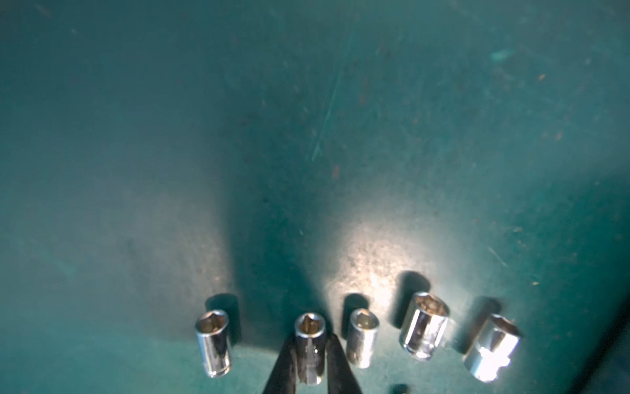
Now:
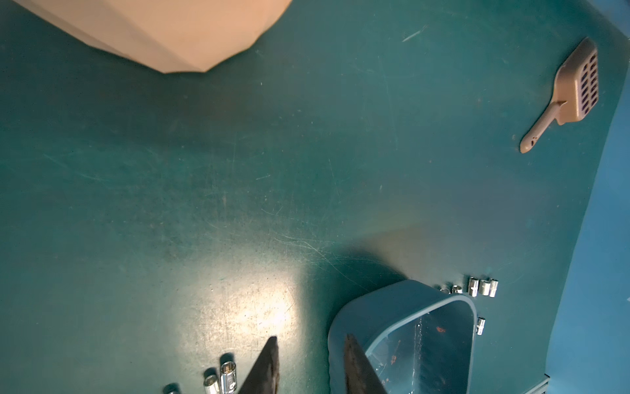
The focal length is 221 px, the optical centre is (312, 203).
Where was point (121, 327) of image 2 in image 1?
[234, 142]
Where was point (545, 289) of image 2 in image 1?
out of view
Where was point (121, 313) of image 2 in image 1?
[238, 100]
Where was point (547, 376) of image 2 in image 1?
out of view
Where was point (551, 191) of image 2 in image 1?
out of view
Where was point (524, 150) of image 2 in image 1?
out of view
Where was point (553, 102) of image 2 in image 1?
out of view
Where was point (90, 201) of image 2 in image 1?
out of view
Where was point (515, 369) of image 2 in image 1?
out of view
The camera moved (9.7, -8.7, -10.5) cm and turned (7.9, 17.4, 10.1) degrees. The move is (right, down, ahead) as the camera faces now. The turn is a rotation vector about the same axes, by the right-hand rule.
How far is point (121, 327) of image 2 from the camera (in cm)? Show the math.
Match in image 1: (234, 142)
Lens distortion: small, but non-square pixels can throw off triangulation
Depth by eye: about 16.1 cm
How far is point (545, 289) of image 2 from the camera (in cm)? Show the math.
Match in image 1: out of view, so can't triangulate
Depth by eye: about 46.4 cm
